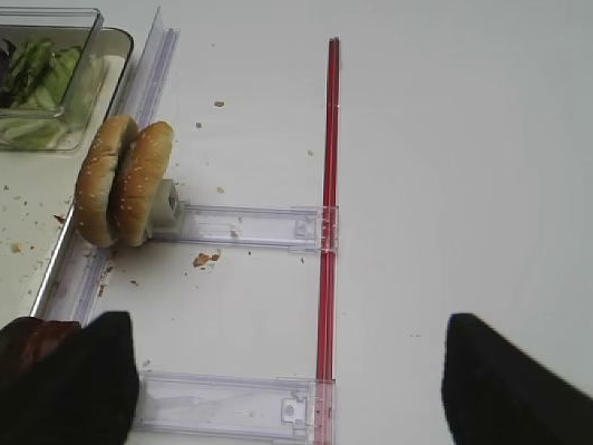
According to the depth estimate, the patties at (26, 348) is 285 mm from the camera.
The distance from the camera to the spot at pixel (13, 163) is 446 mm.
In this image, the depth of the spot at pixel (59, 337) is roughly 293 mm.
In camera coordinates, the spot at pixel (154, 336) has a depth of 362 mm.
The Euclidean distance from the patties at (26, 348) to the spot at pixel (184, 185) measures 184 mm.
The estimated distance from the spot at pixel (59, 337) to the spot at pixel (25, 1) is 445 mm.
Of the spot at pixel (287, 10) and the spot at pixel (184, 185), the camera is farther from the spot at pixel (287, 10).
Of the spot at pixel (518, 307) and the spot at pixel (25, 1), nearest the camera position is the spot at pixel (518, 307).
